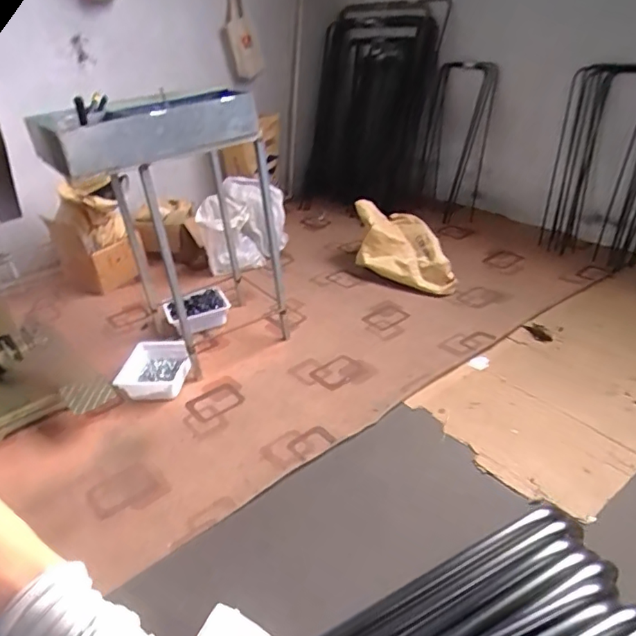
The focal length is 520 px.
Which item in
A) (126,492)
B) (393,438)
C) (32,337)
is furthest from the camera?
(32,337)

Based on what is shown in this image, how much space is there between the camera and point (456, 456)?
1.50 m

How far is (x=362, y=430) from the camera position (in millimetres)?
1610

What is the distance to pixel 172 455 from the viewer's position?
1564 millimetres

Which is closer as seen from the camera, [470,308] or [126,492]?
[126,492]

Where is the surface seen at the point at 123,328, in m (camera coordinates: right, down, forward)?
(-0.866, 0.045, 2.316)

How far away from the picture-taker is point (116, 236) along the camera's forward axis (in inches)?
97.89

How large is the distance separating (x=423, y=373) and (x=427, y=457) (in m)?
0.31

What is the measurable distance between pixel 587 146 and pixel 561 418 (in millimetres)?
1385

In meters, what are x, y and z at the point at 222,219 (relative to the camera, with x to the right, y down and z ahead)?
(-0.409, -0.424, 2.232)

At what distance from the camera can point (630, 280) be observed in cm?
206.3

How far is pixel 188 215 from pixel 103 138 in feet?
4.38

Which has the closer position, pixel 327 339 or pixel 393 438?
pixel 393 438

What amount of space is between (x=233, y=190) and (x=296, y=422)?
1461 millimetres

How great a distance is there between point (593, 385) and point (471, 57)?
1494 millimetres

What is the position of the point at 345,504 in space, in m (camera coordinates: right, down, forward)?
(0.076, 0.521, 1.450)

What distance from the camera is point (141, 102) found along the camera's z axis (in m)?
1.61

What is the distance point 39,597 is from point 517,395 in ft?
5.03

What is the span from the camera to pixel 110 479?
4.797 feet

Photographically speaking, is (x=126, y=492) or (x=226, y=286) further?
(x=226, y=286)

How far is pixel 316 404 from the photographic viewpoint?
67.66 inches

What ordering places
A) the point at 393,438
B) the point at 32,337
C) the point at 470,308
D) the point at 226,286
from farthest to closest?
1. the point at 226,286
2. the point at 470,308
3. the point at 32,337
4. the point at 393,438

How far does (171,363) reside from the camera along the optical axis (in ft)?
6.28
